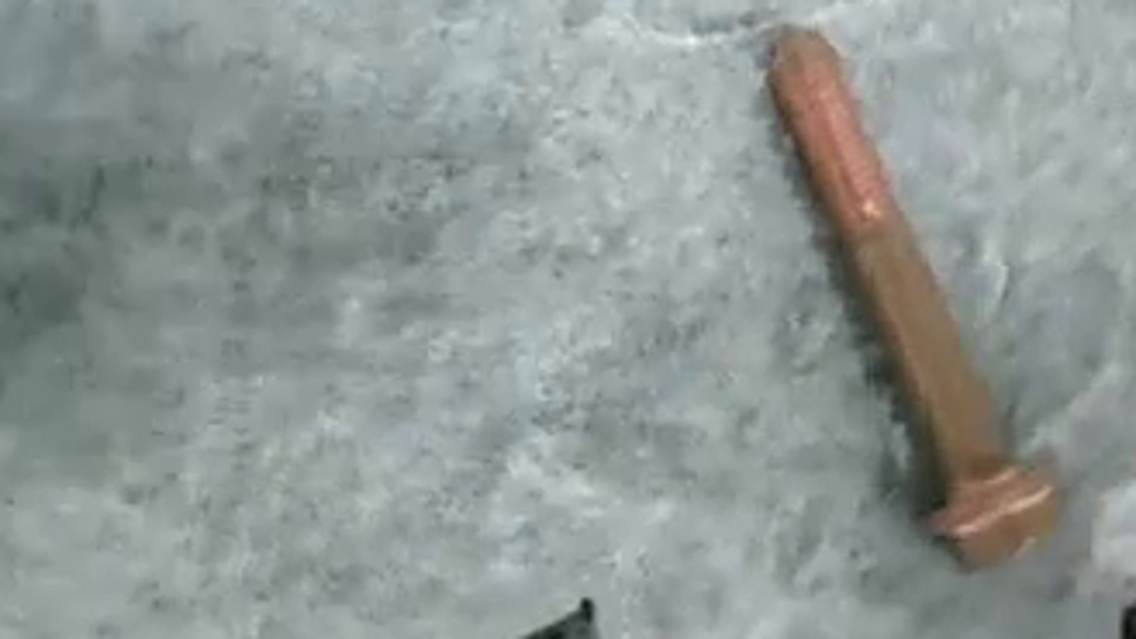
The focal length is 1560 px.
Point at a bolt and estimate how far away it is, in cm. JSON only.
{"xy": [902, 295], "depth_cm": 20.3}
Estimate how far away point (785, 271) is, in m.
0.21
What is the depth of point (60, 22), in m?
0.20
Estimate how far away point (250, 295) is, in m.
0.20
